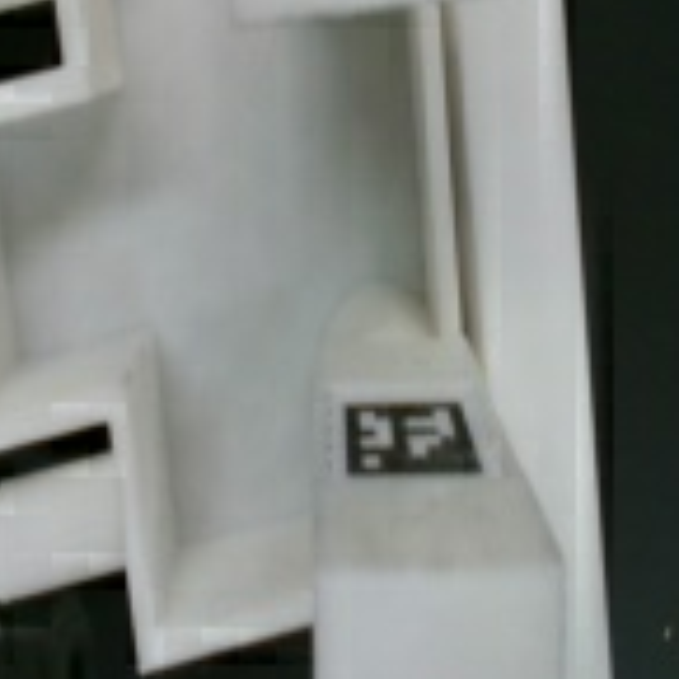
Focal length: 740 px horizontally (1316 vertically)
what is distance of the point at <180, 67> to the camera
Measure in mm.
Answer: 166 millimeters
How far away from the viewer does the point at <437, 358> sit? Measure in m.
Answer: 0.143 meters
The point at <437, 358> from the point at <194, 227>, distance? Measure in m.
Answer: 0.062 meters
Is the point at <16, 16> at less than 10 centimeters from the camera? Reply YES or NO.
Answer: NO
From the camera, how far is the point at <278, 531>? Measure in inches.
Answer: 7.0 inches
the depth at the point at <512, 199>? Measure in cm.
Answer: 14.4 centimeters
